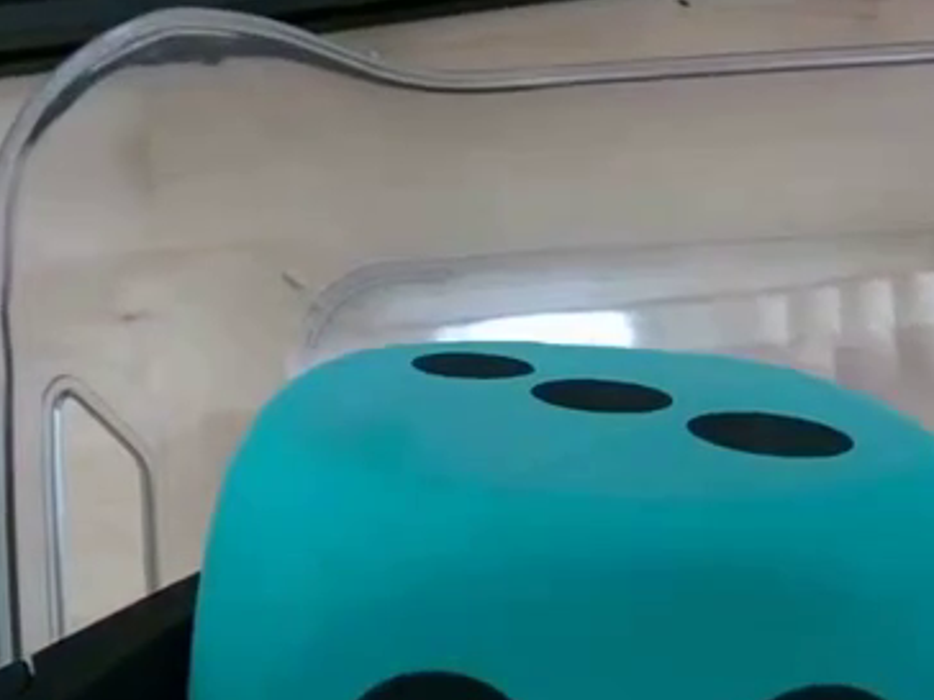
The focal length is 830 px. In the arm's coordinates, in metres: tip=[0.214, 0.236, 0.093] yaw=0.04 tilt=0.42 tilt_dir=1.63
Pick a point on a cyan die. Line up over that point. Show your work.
Cyan die: pixel (614, 650)
Going straight down, the gripper lands at: (590, 594)
Offset right in the image: about -0.002 m
Offset up in the image: about 0.000 m
Image right, in the arm's axes = (cos(yaw), sin(yaw)) = (cos(0.04), sin(0.04)) = (0.999, 0.040)
Image up, in the arm's axes = (-sin(yaw), cos(yaw)) = (-0.040, 0.999)
Move = offset right * image right + offset up * image up = -0.002 * (0.999, 0.040) + 0.000 * (-0.040, 0.999) = (-0.002, 0.000) m
New position = tip + move = (0.214, 0.236) + (-0.002, 0.000) = (0.212, 0.236) m
Distance to move = sqrt((-0.002)^2 + 0.000^2) = 0.002 m
Lined up already (within 0.02 m)? 0.002 < 0.02, so yes
